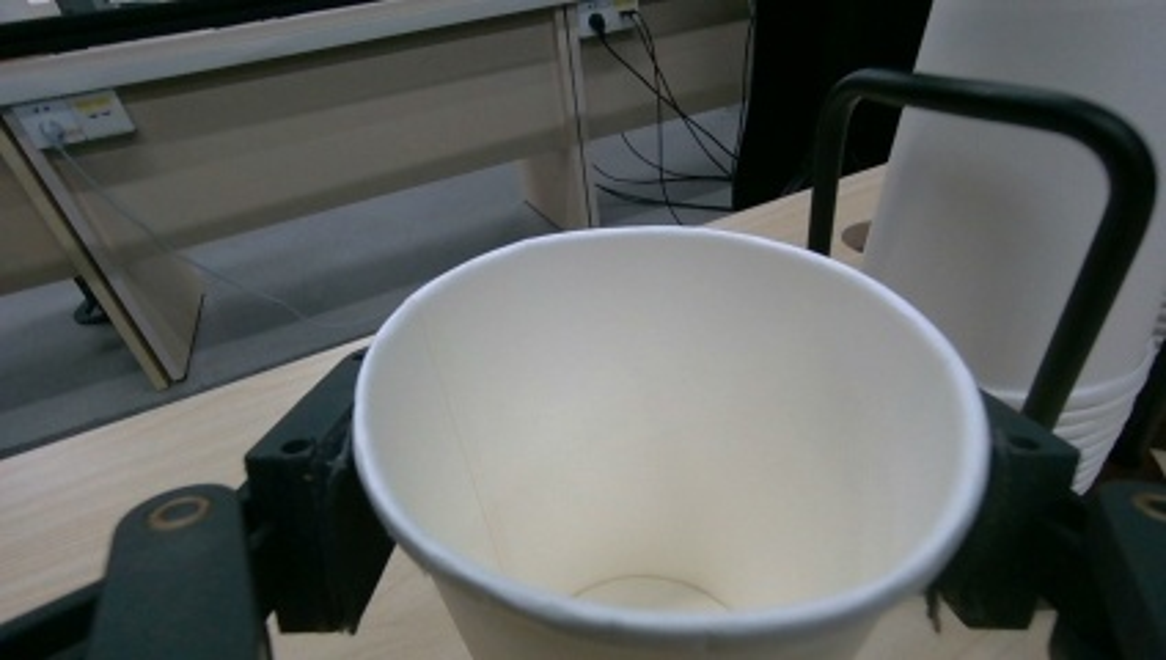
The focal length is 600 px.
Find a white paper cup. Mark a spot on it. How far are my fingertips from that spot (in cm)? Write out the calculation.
Where the fingertips would meet: pixel (637, 364), depth: about 11.2 cm
White paper cup: pixel (669, 427), depth: about 10.4 cm
Forward = object depth - fingertip depth = 10.4 - 11.2 = -0.8 cm
Right of the fingertips: about 0.5 cm
Down from the fingertips: about 1.1 cm
Distance = sqrt(forward^2 + right^2 + down^2) = sqrt((-0.8)^2 + 0.5^2 + 1.1^2) = 1.4 cm
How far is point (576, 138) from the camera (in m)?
1.558
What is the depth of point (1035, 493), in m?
0.062
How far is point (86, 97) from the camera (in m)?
1.133
